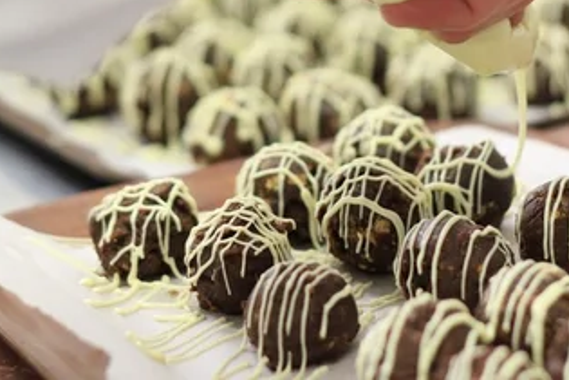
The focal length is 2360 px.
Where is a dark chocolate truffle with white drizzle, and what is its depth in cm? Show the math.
Position in the image: (235, 252)
Endpoints: (199, 304), (268, 205)
Apparent span = sqrt((268 - 199)^2 + (304 - 205)^2) = 121 px
True span ≈ 4.0 cm
Distance from the camera = focal length * true span / apparent span = 2360 * 4.0 / 121 = 78.0 cm
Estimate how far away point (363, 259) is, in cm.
80.2
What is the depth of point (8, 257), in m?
0.797
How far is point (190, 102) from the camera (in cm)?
99.8
